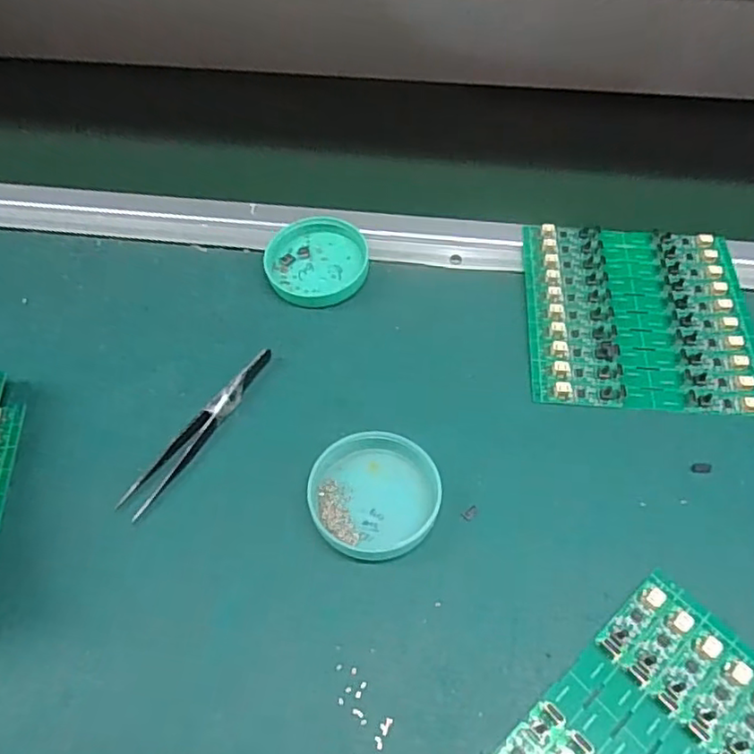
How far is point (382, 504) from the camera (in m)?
0.30
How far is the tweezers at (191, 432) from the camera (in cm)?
33.6
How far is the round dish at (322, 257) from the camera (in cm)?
40.7
